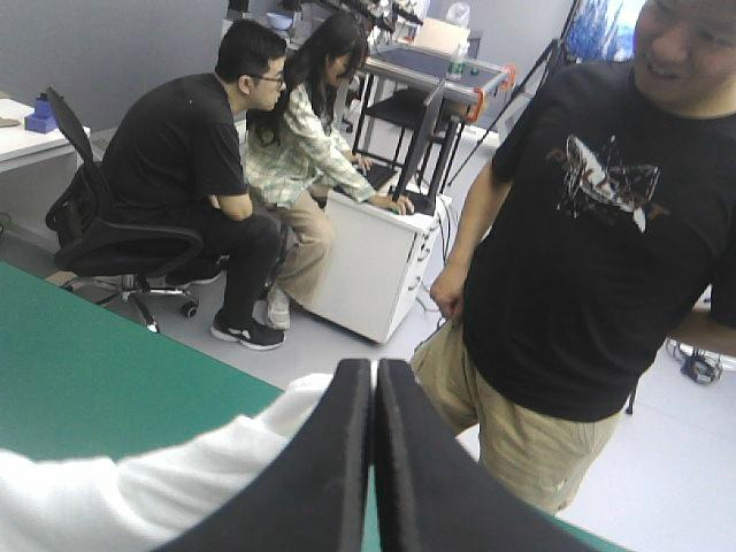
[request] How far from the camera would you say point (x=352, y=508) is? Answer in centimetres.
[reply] It's about 6.8 centimetres away.
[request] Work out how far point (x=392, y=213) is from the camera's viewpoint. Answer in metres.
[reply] Depth: 2.182 metres.
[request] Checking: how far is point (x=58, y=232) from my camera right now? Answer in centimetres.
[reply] About 202.0 centimetres.
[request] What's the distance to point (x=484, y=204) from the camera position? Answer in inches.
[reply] Roughly 45.5 inches from the viewpoint.
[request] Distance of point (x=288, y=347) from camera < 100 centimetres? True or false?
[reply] False
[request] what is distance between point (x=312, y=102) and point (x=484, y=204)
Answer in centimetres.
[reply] I get 116.9 centimetres.
